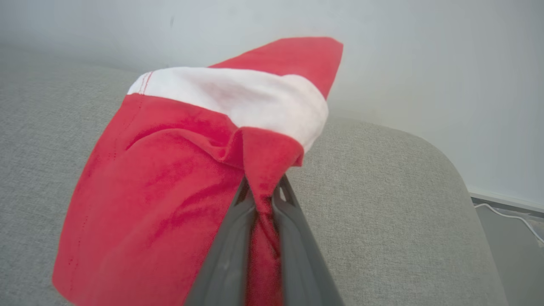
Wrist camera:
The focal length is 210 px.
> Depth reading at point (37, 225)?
about 11.9 cm
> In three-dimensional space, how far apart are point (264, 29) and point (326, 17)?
about 9.6 cm
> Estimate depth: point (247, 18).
about 31.9 cm
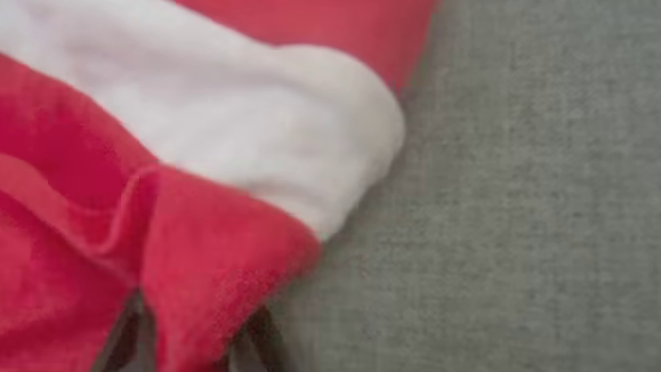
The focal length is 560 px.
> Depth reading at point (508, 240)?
about 10.1 cm
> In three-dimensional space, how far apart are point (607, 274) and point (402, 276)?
about 3.1 cm
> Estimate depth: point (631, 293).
about 9.5 cm
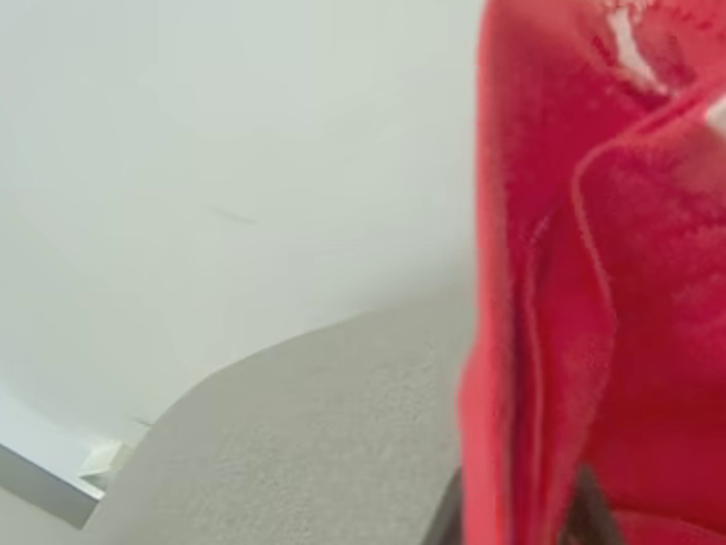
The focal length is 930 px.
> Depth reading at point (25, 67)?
about 71.9 cm
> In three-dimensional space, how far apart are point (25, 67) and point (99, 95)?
about 5.4 cm
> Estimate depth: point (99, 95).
about 71.1 cm
